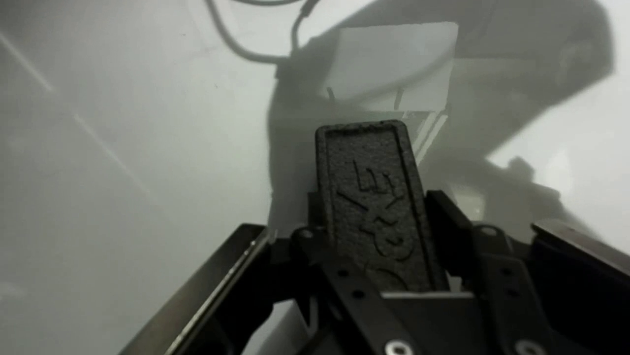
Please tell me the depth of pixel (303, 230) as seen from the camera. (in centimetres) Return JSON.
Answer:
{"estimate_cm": 12.5}
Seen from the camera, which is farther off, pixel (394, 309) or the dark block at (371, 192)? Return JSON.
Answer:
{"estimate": "dark block at (371, 192)"}
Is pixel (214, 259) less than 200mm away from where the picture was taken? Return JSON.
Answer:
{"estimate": true}
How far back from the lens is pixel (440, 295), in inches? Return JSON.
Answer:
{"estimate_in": 3.8}
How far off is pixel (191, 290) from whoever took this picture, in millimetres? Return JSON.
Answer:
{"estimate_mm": 94}
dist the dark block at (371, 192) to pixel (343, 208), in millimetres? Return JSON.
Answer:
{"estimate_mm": 16}
